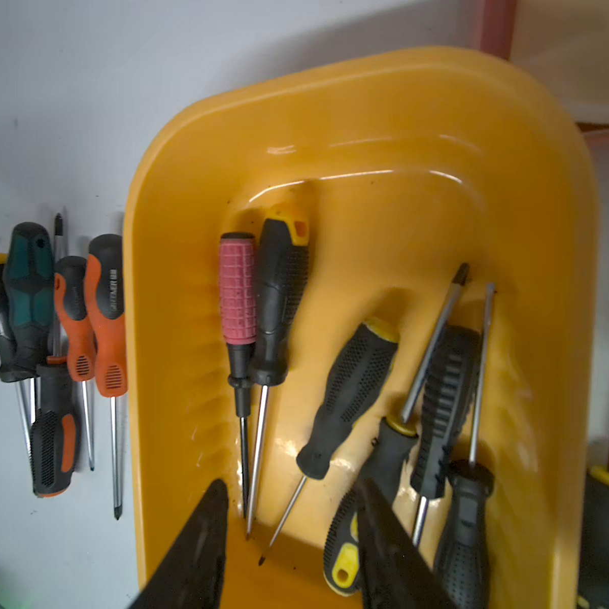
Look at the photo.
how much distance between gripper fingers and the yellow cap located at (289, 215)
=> about 0.110 m
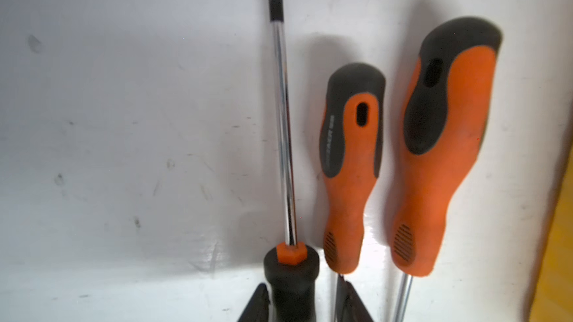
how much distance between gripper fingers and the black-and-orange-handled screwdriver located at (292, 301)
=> about 0.006 m
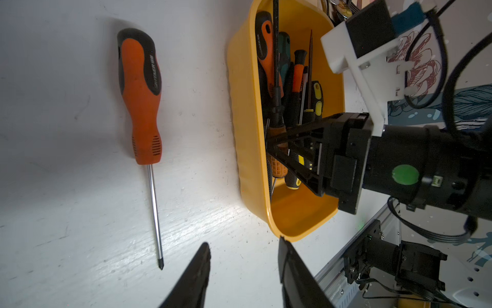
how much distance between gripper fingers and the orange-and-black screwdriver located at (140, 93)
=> about 0.128 m
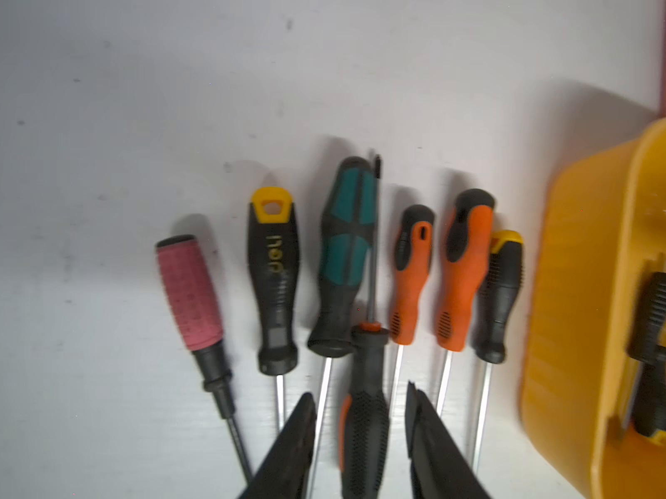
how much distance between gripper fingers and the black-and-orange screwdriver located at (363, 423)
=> about 0.076 m
